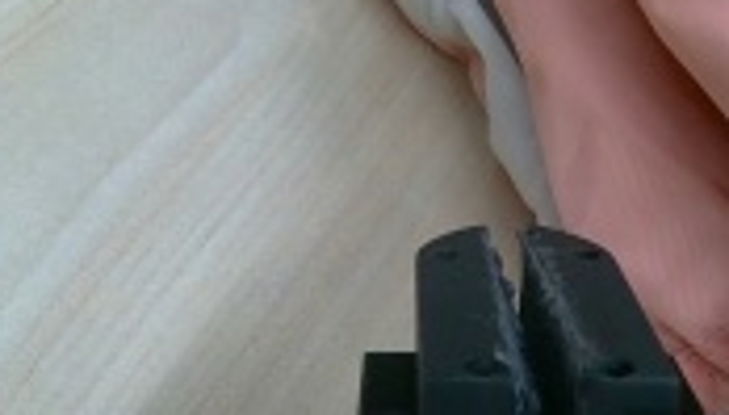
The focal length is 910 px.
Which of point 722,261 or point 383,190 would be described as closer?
point 722,261

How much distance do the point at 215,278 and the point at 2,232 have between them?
34 millimetres

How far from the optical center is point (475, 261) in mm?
96

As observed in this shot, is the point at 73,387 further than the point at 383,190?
No

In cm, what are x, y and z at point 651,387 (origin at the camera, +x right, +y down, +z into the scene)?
(2.4, 1.5, 7.4)

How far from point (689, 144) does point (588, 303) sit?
7.4 centimetres

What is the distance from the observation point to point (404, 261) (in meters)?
0.158

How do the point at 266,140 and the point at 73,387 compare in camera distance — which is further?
the point at 266,140

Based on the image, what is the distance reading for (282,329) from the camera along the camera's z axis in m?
0.149

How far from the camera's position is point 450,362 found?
0.256 ft

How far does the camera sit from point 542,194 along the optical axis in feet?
0.527

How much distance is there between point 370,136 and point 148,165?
40 millimetres

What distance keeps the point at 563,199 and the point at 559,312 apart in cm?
6.7

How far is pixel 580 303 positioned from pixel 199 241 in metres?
0.083

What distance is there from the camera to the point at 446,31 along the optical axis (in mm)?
174

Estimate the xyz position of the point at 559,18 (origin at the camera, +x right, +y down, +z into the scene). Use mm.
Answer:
(34, -33, 158)

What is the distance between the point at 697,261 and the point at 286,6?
9.0cm

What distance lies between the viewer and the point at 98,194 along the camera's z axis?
15.4cm

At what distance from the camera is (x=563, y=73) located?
0.155 meters

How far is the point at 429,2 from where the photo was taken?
0.174 meters

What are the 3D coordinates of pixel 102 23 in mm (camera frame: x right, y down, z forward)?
(-47, -33, 169)
